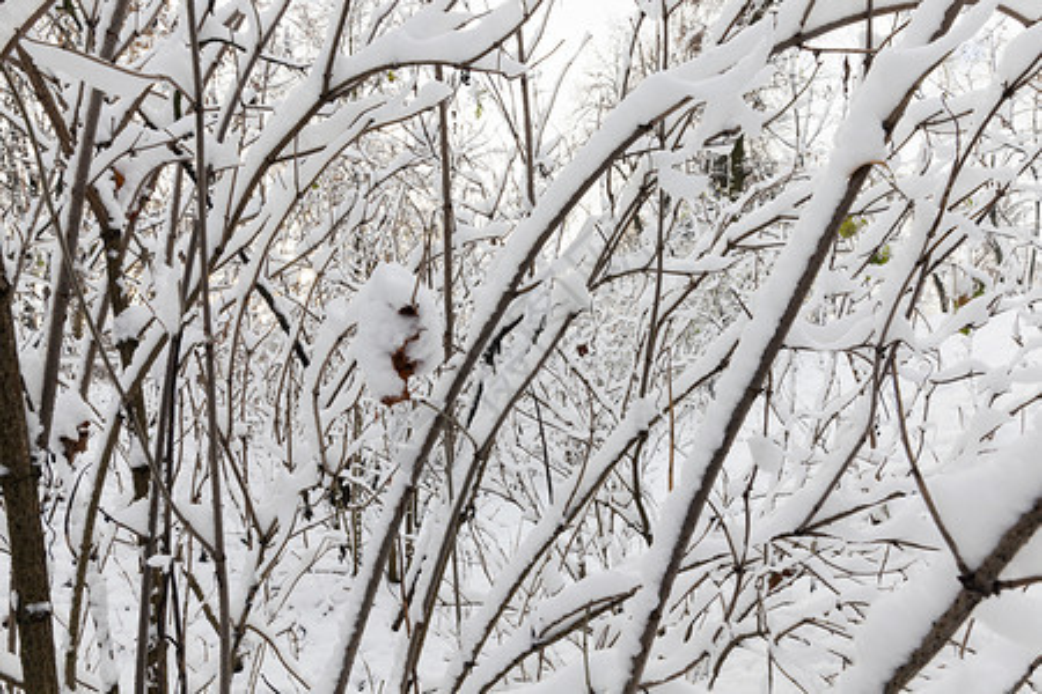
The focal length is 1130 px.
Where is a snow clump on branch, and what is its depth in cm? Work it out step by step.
Position in the image: (394, 331)
Edge pixels: (394, 403), (397, 264)
Apparent span = sqrt((397 - 394)**2 + (403 - 264)**2) = 139 px
Actual span ~ 13.0 cm
Distance = focal length * actual span / apparent span = 1130 * 13.0 / 139 = 105.7 cm
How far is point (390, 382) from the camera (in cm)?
104.9
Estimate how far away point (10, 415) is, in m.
1.093
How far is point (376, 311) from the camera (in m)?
1.066
